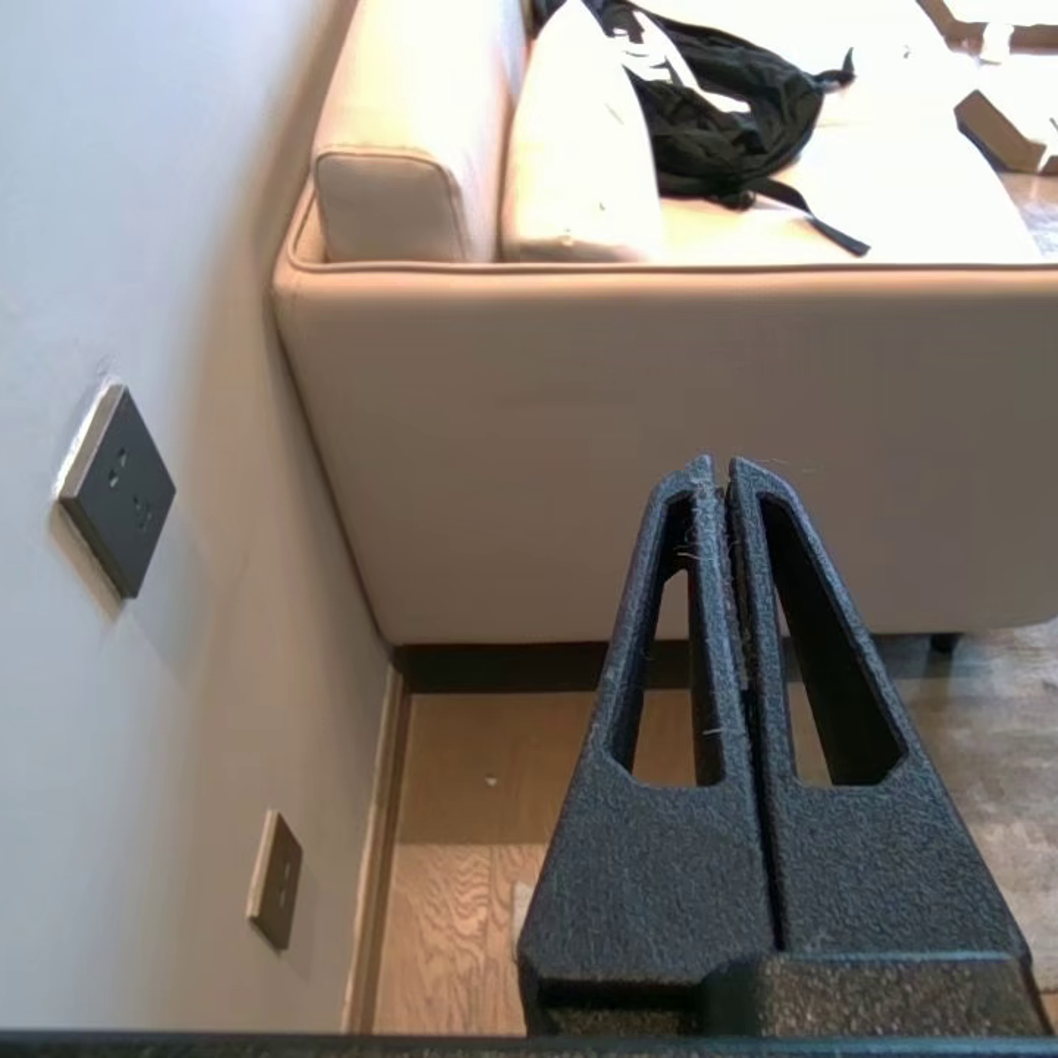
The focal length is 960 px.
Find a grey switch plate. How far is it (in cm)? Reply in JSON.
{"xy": [281, 854], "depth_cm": 76.8}
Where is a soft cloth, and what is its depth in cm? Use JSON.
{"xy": [582, 215], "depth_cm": 86.7}
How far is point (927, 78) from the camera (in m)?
1.57
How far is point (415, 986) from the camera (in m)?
1.06
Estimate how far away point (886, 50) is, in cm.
163.2
